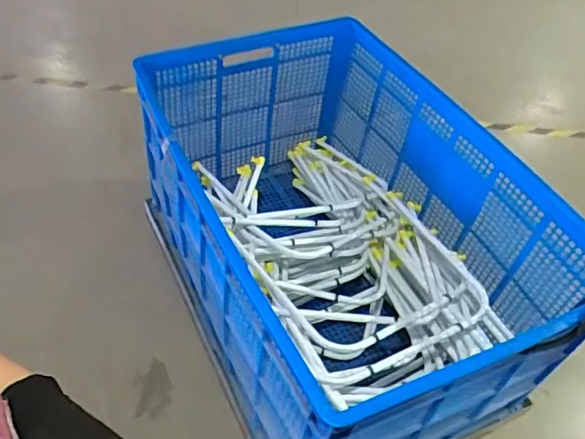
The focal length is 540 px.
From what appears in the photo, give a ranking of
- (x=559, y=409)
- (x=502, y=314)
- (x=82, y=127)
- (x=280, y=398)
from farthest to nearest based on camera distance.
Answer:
(x=82, y=127) → (x=559, y=409) → (x=502, y=314) → (x=280, y=398)

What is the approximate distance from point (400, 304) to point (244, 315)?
1.777ft

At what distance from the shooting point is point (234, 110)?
5.344ft

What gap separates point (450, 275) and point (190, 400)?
0.787 meters

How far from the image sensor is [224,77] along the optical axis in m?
1.518

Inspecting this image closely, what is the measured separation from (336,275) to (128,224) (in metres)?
0.833

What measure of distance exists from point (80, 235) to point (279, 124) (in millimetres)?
873

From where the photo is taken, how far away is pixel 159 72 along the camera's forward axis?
1431 mm

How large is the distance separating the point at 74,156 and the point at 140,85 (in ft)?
2.599

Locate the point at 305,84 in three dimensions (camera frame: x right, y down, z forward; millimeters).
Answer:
(38, -419, 1688)

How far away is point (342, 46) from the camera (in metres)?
1.575

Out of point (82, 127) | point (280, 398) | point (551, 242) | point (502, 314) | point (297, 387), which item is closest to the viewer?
point (297, 387)

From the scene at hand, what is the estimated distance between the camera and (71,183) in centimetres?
203.9

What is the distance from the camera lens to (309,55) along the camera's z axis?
5.274ft

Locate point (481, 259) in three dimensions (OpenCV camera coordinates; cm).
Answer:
(47.7, 10.2, 144.0)

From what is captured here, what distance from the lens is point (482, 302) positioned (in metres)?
1.244

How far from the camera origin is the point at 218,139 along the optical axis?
169.8cm

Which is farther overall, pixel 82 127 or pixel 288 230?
pixel 82 127

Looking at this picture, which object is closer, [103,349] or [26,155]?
[103,349]

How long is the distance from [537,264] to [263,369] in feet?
2.168

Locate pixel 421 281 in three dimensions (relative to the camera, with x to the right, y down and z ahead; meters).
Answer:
(0.342, 0.166, 1.493)

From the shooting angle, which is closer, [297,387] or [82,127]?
[297,387]

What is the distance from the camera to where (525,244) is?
4.184 feet
